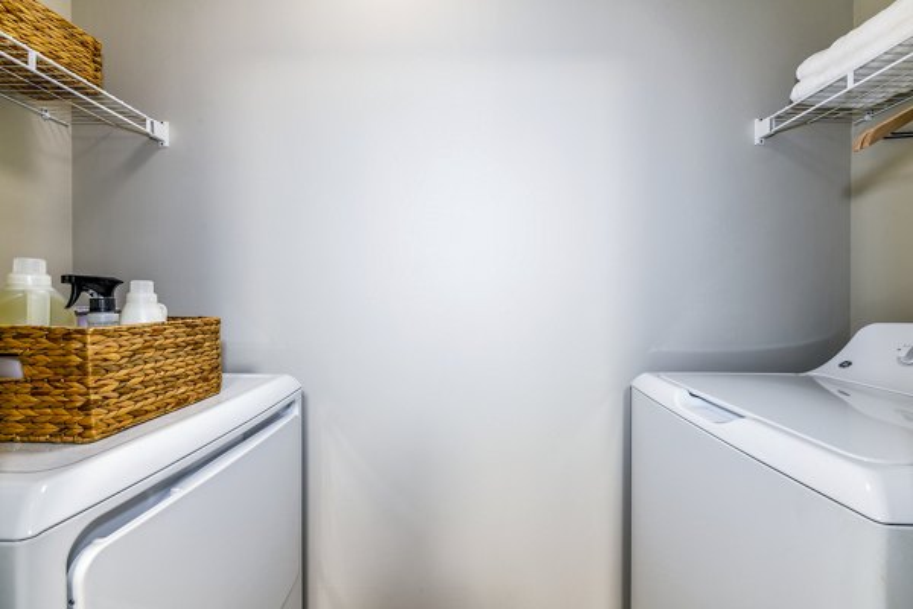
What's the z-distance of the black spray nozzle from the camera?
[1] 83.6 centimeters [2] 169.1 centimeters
1
